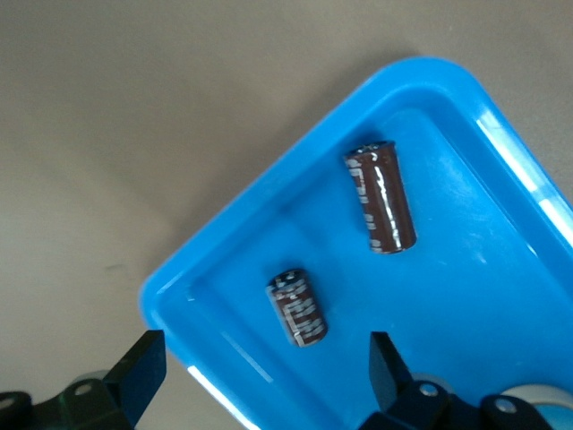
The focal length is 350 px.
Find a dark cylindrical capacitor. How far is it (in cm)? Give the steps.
Pixel: (372, 163)
Edges: (368, 145), (393, 253)
Apparent size = √((393 - 368)² + (253 - 145)²) = 111 px
Actual size ≈ 6.2 cm
Depth = focal length · actual size / apparent size = 350 · 6.2 / 111 = 19.5 cm
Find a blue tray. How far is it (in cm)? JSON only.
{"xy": [472, 304], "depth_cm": 23.1}
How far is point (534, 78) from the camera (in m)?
0.183
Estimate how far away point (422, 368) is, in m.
0.255
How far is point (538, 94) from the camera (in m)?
0.185
